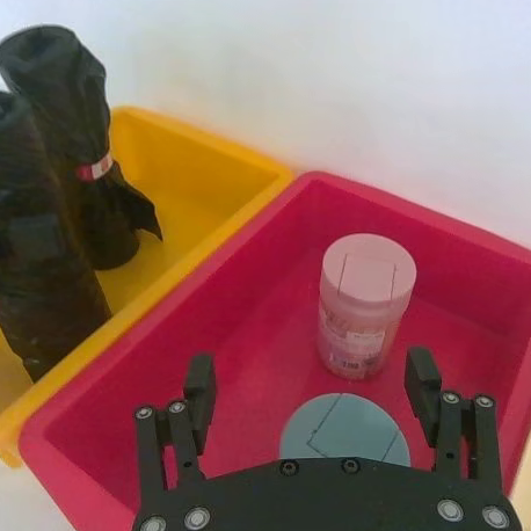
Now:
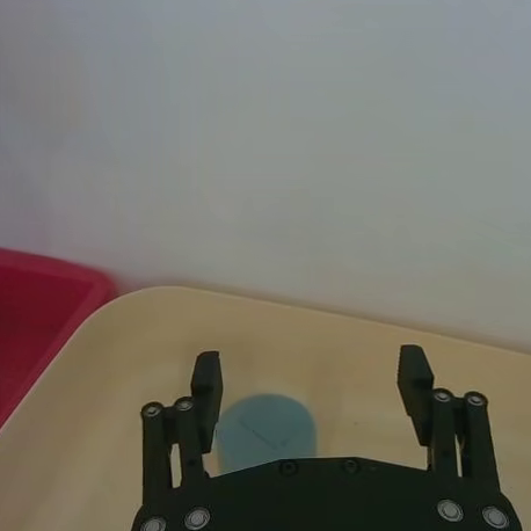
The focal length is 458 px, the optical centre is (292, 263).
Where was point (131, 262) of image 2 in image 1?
out of view
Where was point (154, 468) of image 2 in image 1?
on the gripper
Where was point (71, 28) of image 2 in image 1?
out of view
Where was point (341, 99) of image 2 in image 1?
out of view
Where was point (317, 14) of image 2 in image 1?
out of view
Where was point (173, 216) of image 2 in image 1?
out of view
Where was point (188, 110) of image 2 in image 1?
out of view
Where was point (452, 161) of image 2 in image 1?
out of view
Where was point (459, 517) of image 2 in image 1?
on the gripper
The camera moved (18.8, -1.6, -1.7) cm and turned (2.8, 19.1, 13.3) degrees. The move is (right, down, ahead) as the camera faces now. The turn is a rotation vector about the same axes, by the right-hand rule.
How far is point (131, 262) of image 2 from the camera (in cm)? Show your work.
In image 1: out of view, so can't triangulate
Estimated depth ≈ 31.9 cm
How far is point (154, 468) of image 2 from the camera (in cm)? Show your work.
In image 1: it moves with the camera, so can't triangulate
Estimated depth ≈ 12.4 cm
